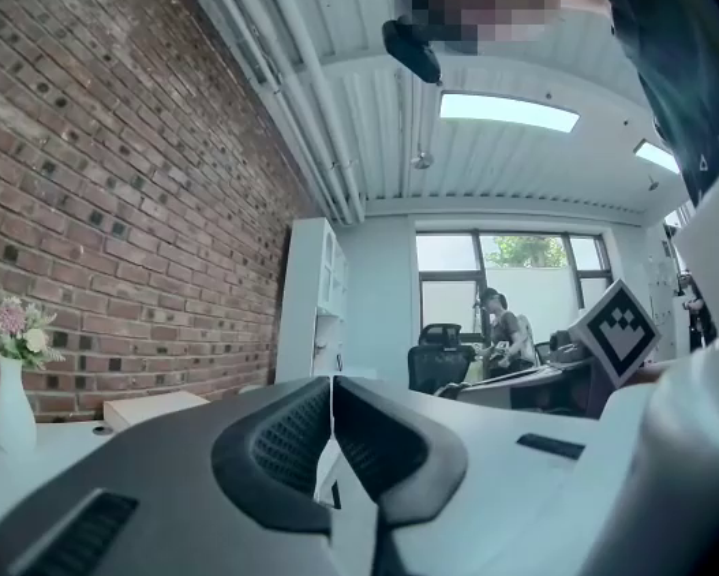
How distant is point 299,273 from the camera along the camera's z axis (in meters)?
1.426

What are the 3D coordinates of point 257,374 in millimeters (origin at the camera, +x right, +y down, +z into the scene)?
(-634, 563, 1166)

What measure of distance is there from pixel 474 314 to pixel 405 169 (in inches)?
85.42

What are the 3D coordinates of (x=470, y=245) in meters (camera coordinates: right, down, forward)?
(1.713, -0.640, 3.020)

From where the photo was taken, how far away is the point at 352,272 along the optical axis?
2636 mm

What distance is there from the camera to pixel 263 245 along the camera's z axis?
4.077 ft

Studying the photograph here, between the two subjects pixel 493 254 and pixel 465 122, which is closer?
pixel 465 122

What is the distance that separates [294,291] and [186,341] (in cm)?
80.2

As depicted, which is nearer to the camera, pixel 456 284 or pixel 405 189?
pixel 405 189

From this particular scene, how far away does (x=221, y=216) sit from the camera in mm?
847

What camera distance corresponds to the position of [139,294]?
0.466m

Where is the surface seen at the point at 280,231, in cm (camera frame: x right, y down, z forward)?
(-59.8, -43.3, 146.0)

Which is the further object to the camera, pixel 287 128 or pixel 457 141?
pixel 457 141

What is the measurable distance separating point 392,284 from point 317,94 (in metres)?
2.131

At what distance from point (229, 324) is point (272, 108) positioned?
1.561 meters

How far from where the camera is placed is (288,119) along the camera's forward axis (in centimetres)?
120.2

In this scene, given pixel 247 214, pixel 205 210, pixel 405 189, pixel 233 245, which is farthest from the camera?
pixel 405 189

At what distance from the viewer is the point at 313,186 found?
209.2 cm

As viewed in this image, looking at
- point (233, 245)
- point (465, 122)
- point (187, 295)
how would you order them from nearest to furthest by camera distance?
point (187, 295)
point (233, 245)
point (465, 122)

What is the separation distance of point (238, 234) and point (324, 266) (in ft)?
2.161

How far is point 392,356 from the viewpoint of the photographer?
7.890 feet

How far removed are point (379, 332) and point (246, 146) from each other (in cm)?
223.8

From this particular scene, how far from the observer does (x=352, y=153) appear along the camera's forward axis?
2.034 meters
